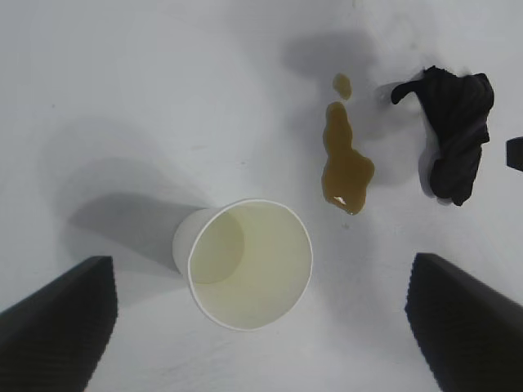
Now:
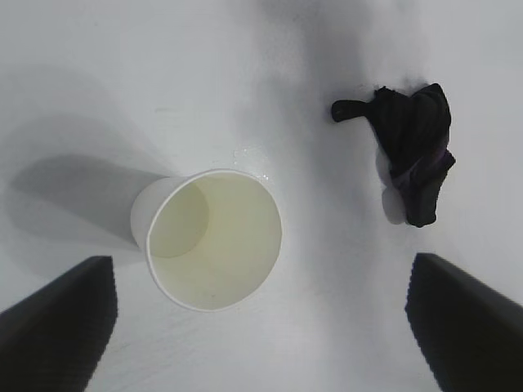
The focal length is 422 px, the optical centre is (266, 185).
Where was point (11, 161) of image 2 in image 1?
[68, 202]
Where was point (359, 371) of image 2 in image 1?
out of view
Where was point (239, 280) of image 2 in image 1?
[275, 301]
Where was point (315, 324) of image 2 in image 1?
[354, 346]
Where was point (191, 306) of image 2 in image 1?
[231, 326]
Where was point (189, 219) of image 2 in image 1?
[226, 246]
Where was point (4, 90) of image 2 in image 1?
[60, 140]
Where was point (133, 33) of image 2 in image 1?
[168, 81]
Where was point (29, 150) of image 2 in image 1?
[83, 191]
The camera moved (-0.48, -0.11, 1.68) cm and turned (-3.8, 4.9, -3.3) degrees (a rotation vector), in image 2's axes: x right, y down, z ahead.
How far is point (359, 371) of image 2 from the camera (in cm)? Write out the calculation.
Match in image 1: out of view, so can't triangulate
Depth ≈ 36.0 cm
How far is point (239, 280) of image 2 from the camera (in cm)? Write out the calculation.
Match in image 1: (275, 301)
Lens distortion: small
Without the rotation = (275, 301) rotated by (3.8, -4.9, 3.3) degrees = (233, 271)
Parallax in y = 271 − 280 = -9 px, too small to triangulate
Depth ≈ 22.2 cm
